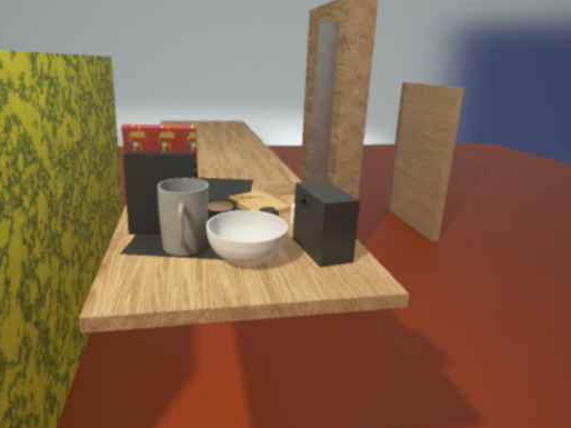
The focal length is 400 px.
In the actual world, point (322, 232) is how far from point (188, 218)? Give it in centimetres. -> 24.1 centimeters
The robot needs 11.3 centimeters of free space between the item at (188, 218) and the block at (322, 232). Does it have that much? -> yes
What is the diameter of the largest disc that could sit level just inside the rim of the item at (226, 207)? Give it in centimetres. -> 5.8 centimeters
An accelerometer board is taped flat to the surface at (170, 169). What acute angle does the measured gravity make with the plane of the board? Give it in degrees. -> 0°
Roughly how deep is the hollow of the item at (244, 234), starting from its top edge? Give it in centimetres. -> 6.1 centimeters
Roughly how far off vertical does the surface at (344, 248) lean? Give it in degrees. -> 0°
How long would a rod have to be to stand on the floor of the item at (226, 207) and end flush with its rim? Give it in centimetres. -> 0.8 centimeters
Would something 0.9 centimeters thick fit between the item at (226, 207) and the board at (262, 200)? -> yes
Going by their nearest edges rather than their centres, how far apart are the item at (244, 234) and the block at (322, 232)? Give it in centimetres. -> 4.3 centimeters
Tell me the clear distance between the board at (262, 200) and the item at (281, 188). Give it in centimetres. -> 4.3 centimeters
